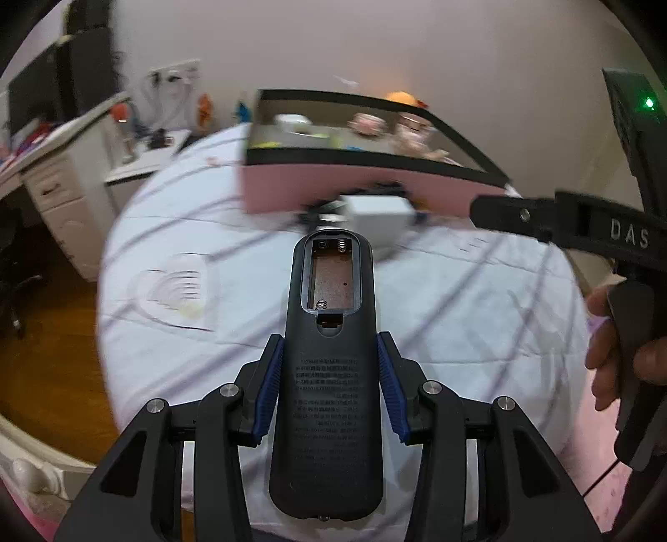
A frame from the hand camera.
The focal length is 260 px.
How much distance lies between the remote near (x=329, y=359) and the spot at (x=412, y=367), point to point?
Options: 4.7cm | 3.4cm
3.4cm
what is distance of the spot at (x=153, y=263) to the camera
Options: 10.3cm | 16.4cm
16.4cm
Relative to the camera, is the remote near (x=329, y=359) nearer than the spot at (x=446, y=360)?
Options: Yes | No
Yes
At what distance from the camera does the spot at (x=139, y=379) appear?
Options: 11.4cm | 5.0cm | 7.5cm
11.4cm
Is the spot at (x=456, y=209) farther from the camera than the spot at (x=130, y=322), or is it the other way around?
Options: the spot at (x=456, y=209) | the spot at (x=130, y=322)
the spot at (x=456, y=209)
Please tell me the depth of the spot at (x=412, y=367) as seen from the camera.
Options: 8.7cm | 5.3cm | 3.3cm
8.7cm
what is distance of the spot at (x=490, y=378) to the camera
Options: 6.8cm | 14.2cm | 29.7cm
14.2cm
